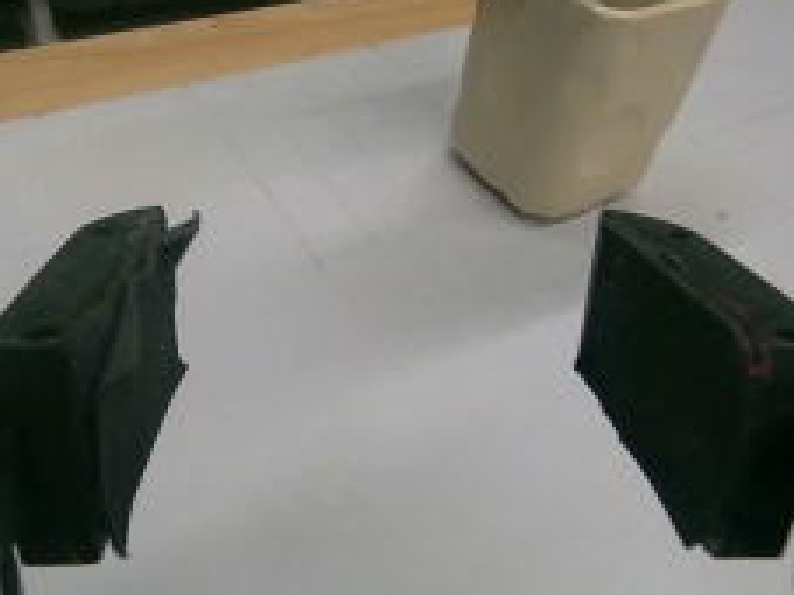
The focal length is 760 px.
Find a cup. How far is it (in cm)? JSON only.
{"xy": [585, 64], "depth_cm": 29.5}
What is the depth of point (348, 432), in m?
0.273
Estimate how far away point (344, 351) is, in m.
0.298
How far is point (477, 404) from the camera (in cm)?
28.8
